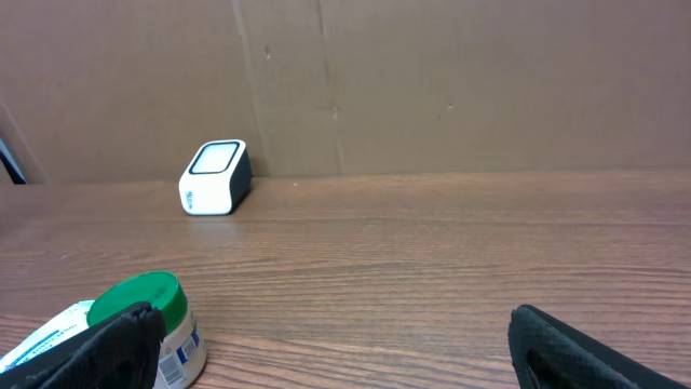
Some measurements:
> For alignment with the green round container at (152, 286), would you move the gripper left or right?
left
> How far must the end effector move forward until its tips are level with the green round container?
0.149m
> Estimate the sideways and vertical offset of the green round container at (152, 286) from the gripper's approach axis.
left: 0.152m / down: 0.112m
